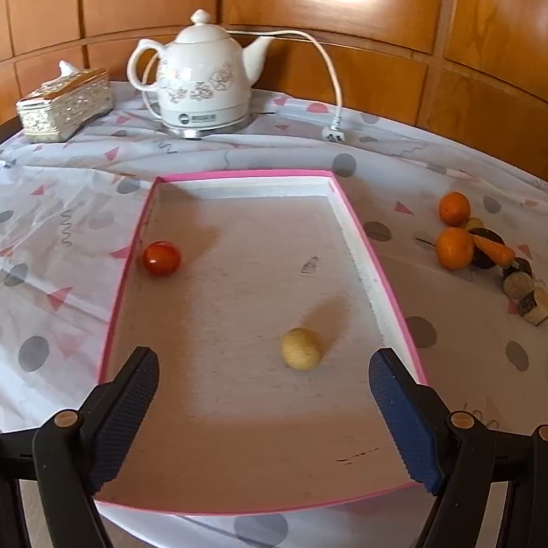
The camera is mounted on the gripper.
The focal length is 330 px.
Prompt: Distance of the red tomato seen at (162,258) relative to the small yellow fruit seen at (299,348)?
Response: about 12.8 cm

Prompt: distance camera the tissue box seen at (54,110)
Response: about 45.2 cm

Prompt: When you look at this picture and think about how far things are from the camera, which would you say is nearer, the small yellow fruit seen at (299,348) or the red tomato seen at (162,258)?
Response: the small yellow fruit

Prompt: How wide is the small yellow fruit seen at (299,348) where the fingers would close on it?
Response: about 2.3 cm

